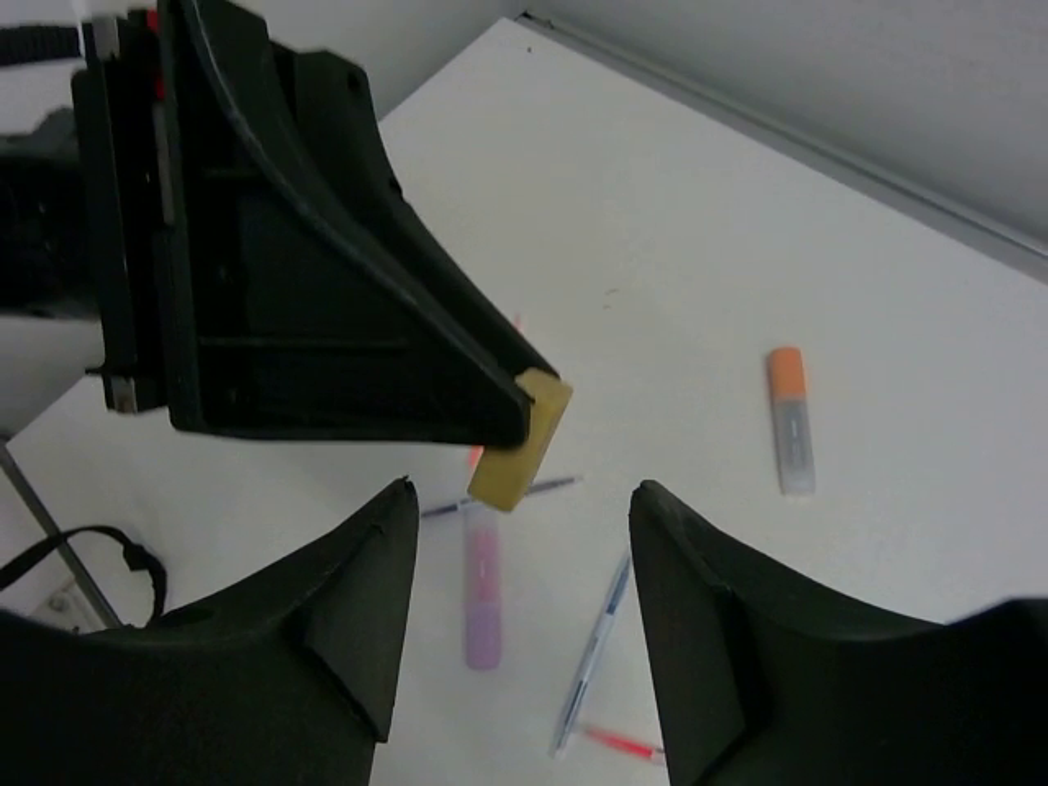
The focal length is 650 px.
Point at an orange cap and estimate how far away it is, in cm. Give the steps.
Position in the image: (783, 361)
Edges: (784, 347), (789, 398)
Apparent size = sqrt((789 - 784)^2 + (398 - 347)^2) = 51 px
True size: about 4.2 cm
Distance from the camera = focal length * true size / apparent size = 650 * 4.2 / 51 = 53.5 cm
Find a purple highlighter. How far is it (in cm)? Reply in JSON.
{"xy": [478, 560], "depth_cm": 48.9}
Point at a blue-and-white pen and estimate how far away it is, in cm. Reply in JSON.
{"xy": [569, 716], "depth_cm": 43.7}
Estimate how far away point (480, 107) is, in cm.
69.4
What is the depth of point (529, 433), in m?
0.160
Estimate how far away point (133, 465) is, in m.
0.573
